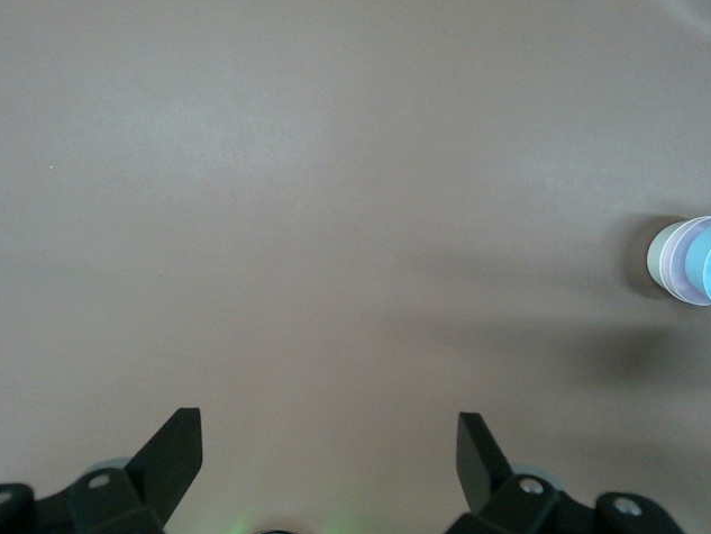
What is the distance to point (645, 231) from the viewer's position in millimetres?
616

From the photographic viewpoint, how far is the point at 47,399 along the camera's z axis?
656 mm

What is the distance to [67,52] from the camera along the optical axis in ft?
1.90

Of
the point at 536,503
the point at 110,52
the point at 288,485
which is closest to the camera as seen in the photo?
the point at 536,503

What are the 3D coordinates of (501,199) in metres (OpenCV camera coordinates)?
(0.205, -0.094, 0.609)

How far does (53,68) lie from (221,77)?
0.736 feet

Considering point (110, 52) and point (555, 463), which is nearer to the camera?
point (110, 52)

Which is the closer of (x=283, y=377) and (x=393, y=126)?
(x=393, y=126)

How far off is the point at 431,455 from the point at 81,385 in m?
0.55

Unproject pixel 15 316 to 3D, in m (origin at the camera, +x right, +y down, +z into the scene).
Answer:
(-0.500, 0.073, 0.635)

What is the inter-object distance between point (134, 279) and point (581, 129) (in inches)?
26.12

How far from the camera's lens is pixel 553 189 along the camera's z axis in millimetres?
607

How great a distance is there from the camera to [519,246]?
0.62m

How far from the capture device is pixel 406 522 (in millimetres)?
688

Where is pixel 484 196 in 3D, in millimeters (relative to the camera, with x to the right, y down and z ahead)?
(181, -99, 609)

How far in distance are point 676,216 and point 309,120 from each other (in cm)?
53.5

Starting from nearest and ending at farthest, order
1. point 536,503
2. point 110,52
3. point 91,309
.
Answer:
point 536,503 < point 110,52 < point 91,309

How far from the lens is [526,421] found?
66.0 cm

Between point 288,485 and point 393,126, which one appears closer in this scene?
point 393,126

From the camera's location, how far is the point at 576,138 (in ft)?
1.96

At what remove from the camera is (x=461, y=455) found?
145 mm

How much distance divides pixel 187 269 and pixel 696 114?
2.429 feet
